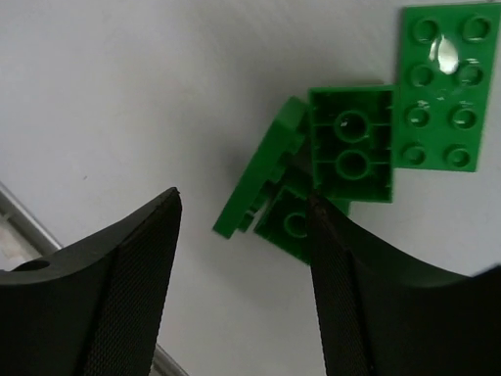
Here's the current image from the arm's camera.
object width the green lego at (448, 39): 3 centimeters
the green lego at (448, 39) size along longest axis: 6 centimeters
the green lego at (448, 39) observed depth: 13 centimeters
